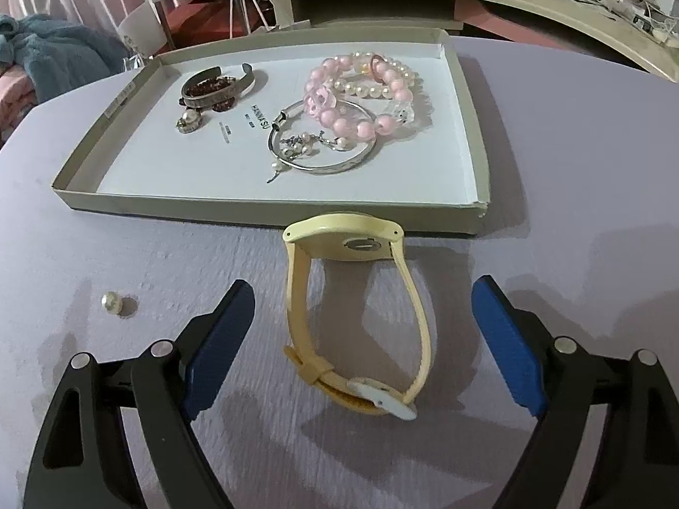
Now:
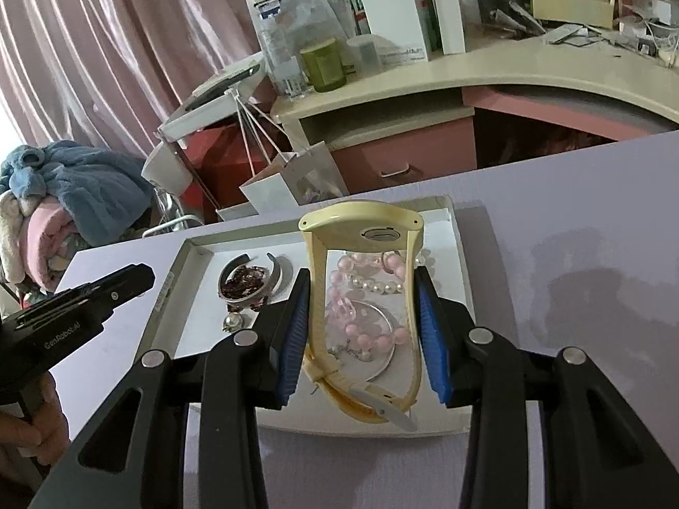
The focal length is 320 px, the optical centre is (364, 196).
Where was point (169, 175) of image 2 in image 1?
[145, 32]
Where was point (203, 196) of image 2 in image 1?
hidden
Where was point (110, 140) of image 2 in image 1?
[87, 17]
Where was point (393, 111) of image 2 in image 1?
[382, 9]
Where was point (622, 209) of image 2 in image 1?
[608, 98]
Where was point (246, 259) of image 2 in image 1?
[217, 71]
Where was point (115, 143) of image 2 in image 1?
[91, 20]
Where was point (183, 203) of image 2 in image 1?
hidden
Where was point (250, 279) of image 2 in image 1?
[217, 86]
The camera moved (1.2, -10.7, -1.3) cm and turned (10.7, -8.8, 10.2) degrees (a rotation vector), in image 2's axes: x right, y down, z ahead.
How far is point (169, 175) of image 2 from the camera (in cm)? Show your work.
Match in image 1: (145, 32)
Lens distortion: too large to triangulate
Depth ≈ 58.4 cm
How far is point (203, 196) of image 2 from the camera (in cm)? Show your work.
Match in image 1: hidden, so can't triangulate
Depth ≈ 70.6 cm
